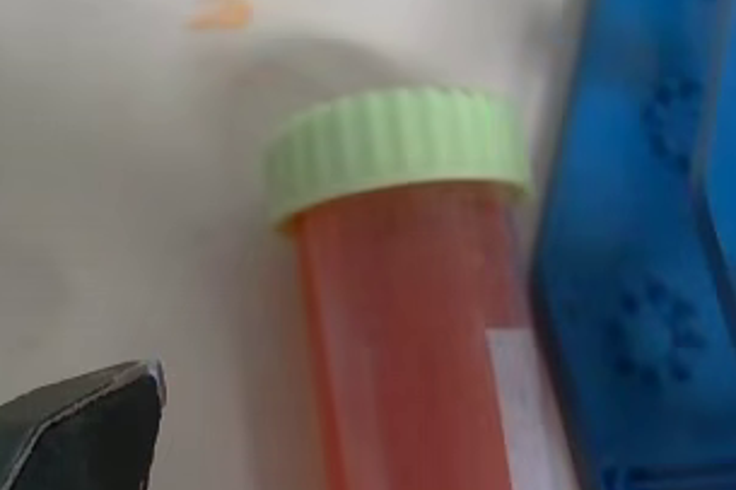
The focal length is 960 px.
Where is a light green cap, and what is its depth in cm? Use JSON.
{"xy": [368, 141], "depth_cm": 11.9}
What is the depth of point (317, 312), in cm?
12.6
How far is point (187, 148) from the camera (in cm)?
13.5
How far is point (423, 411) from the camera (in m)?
0.117
